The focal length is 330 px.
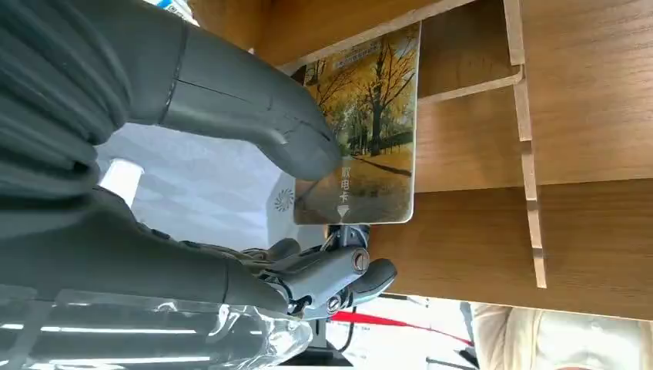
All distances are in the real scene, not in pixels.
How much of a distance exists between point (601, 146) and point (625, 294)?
72 millimetres

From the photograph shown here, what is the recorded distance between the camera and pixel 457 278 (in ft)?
0.669

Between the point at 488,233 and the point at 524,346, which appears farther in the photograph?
the point at 524,346

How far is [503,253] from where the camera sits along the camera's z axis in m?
0.196

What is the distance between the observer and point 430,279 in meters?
0.212

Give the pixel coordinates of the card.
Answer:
[369,131]

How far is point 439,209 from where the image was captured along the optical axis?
23.0cm

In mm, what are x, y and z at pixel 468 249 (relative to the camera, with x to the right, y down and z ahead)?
(89, 39, 208)

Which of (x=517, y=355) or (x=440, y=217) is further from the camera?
(x=517, y=355)

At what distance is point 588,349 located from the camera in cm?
70.4

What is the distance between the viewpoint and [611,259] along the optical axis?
0.167 metres

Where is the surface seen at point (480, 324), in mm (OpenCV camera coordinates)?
(393, 353, 849)

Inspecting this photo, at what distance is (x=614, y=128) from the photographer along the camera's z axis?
154 millimetres

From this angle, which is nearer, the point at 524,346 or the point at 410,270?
the point at 410,270

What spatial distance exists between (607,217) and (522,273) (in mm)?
52

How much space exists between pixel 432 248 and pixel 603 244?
0.089m

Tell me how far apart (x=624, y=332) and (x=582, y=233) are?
0.750 meters

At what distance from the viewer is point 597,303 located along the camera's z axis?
0.162 meters
